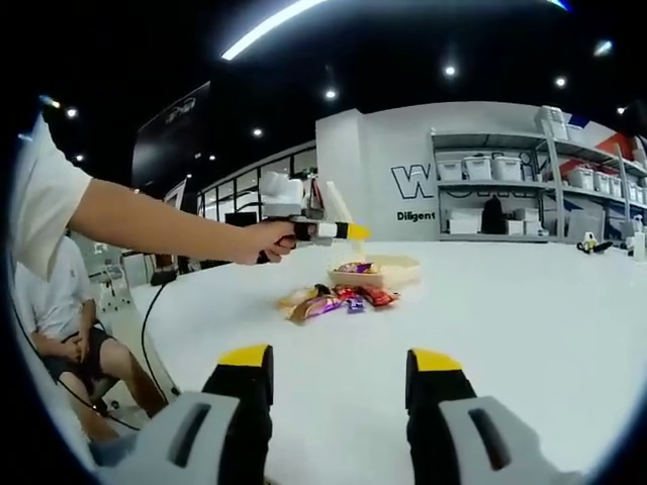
So how far away from us is the spot at 155,239 in this picture in m? Round it. Use a full sentence. The spot at 155,239 has a depth from the camera of 0.2 m.
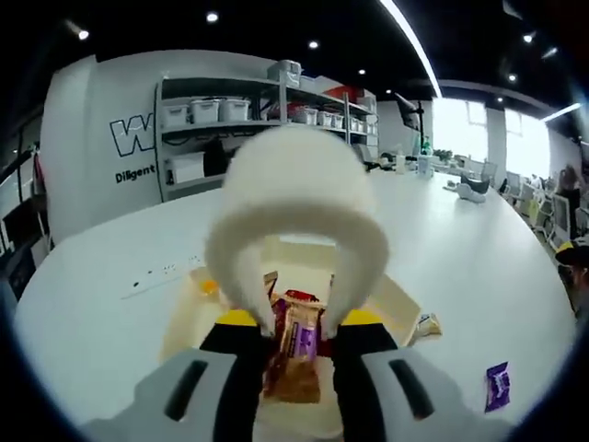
So how far away from us is the spot at 388,191 in this picture in m? Round it. Use a full sentence. The spot at 388,191 has a depth from the camera of 0.6 m.
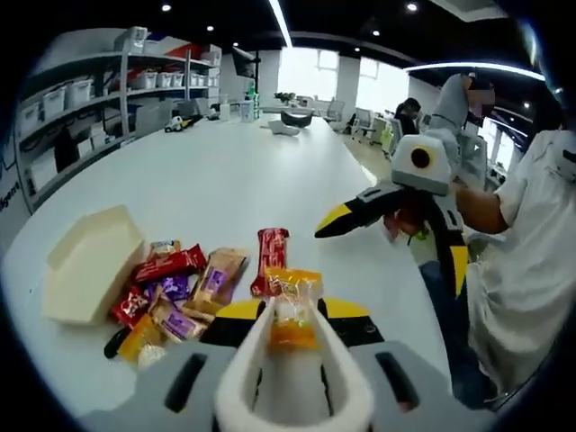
So how far away from us is the spot at 233,244 in this picture in m? Round it. Use a full sentence. The spot at 233,244 has a depth from the camera of 0.2 m.
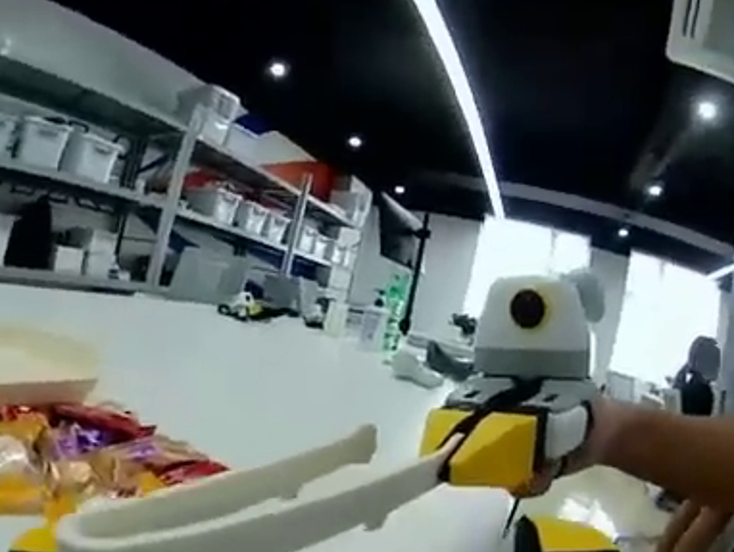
So how far away from us is the spot at 185,95 in this picture in m? Round it. Use a full sentence. The spot at 185,95 has a depth from the camera of 2.7 m.
